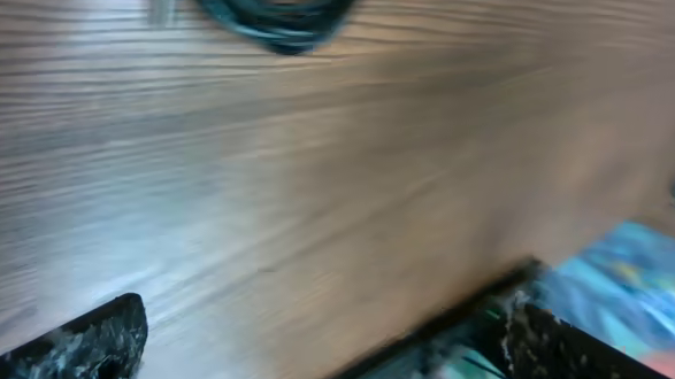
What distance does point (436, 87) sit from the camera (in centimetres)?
29.9

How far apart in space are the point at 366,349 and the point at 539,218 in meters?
0.307

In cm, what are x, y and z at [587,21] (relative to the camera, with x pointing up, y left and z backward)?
(17.3, -25.6, -38.1)

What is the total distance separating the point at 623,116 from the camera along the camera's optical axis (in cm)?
53.9

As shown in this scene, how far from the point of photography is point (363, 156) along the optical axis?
28.5 cm

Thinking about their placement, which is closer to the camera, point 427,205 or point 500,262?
point 427,205

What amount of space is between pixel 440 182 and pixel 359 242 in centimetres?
10.0

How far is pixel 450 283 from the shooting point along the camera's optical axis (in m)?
0.451

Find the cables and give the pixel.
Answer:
(274, 5)

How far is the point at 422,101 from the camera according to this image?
0.296 m

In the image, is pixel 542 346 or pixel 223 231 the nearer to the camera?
pixel 542 346

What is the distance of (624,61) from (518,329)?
528 millimetres

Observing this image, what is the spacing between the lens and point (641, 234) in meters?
0.823

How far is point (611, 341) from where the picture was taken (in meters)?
0.941

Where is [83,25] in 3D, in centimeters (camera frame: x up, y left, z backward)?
(7.1, 11.1, -15.9)

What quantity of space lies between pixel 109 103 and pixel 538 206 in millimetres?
504

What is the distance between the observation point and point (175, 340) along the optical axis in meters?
0.257

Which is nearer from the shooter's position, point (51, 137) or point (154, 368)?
point (51, 137)
